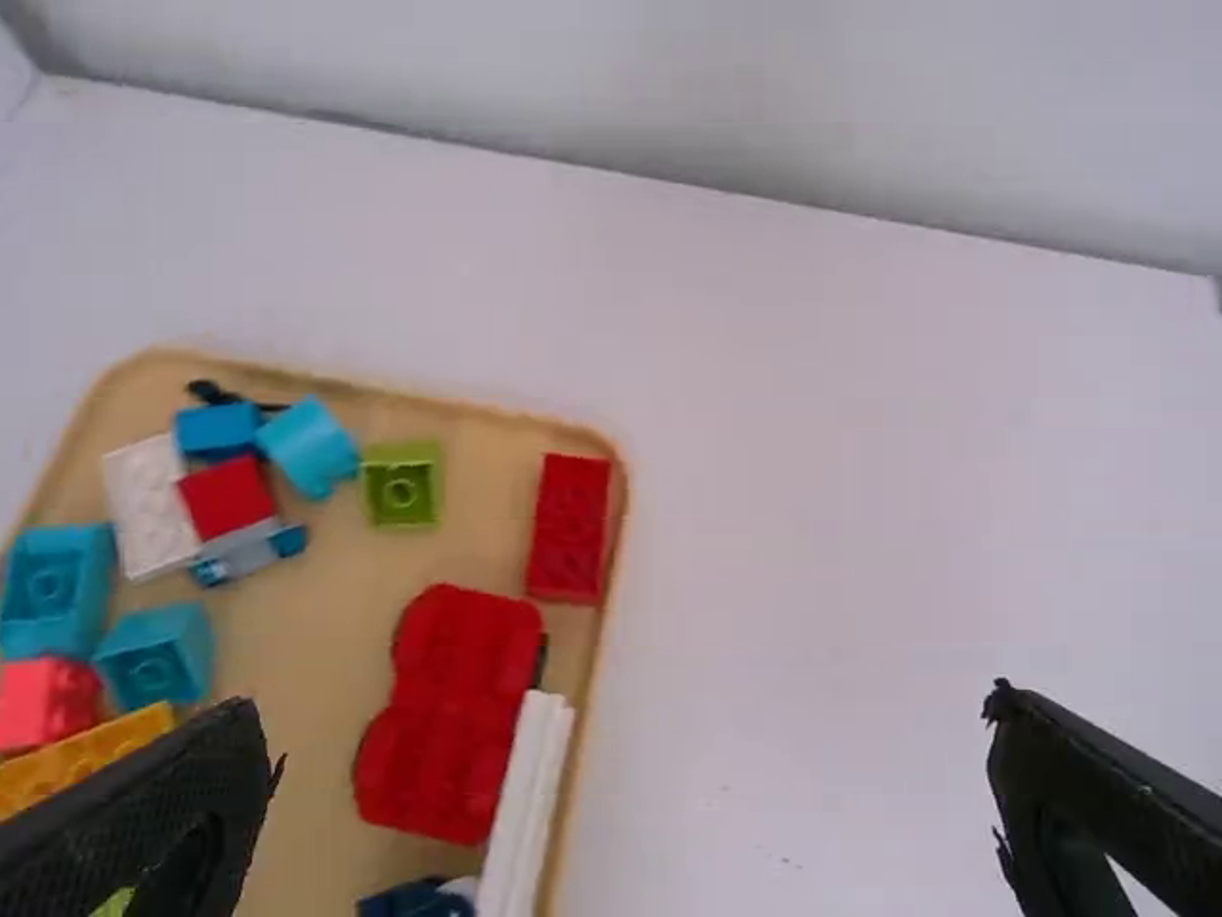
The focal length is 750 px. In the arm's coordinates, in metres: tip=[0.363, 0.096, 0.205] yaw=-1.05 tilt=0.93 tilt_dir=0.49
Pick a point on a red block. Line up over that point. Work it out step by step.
Red block: pixel (575, 486)
Spot straight below the gripper: (610, 811)
Gap right in the image ≈ -0.016 m
Gap up in the image ≈ 0.133 m
Image right, in the arm's axes = (cos(yaw), sin(yaw)) = (cos(-1.05), sin(-1.05)) = (0.498, -0.867)
Image up, in the arm's axes = (-sin(yaw), cos(yaw)) = (0.867, 0.498)
Move = gap right × image right + gap up × image up = -0.016 × (0.498, -0.867) + 0.133 × (0.867, 0.498) = (0.107, 0.080) m
New position = tip + move = (0.363, 0.096) + (0.107, 0.080) = (0.470, 0.176) m
Distance to move = √(0.107² + 0.080²) = 0.134 m
Already lined up (within 0.02 m)? 0.134 ≥ 0.02, so no
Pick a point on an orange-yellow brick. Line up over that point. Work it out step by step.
Orange-yellow brick: pixel (44, 772)
Spot straight below the gripper: (610, 811)
Gap right in the image ≈ -0.214 m
Gap up in the image ≈ 0.012 m
Image right, in the arm's axes = (cos(yaw), sin(yaw)) = (cos(-1.05), sin(-1.05)) = (0.498, -0.867)
Image up, in the arm's axes = (-sin(yaw), cos(yaw)) = (0.867, 0.498)
Move = gap right × image right + gap up × image up = -0.214 × (0.498, -0.867) + 0.012 × (0.867, 0.498) = (-0.096, 0.192) m
New position = tip + move = (0.363, 0.096) + (-0.096, 0.192) = (0.267, 0.288) m
Distance to move = √((-0.096)² + 0.192²) = 0.215 m
Already lined up (within 0.02 m)? 0.215 ≥ 0.02, so no
